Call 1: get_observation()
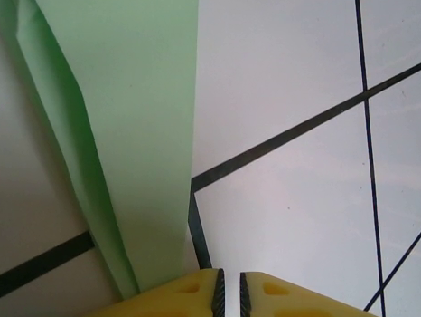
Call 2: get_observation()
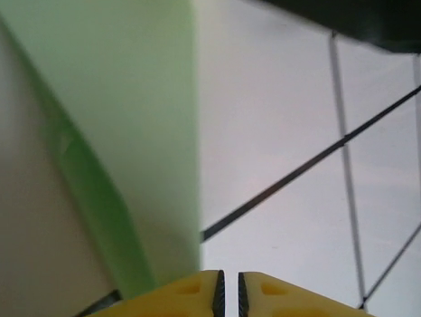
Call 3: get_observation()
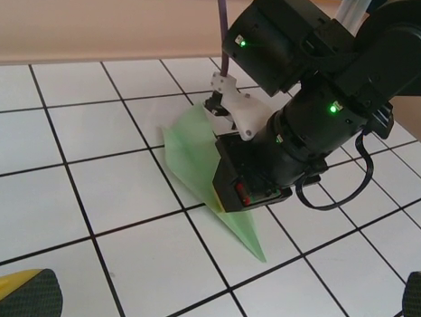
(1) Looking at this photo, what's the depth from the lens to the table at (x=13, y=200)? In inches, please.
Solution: Looks like 14.0 inches.
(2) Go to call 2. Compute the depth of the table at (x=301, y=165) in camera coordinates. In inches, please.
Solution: 6.0 inches or so.
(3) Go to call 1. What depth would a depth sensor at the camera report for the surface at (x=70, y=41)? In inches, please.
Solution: The depth is 2.7 inches.
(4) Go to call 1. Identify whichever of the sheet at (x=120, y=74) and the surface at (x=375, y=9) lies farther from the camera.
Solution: The surface at (x=375, y=9) is further.
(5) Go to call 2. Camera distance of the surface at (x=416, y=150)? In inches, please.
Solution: Approximately 9.4 inches.
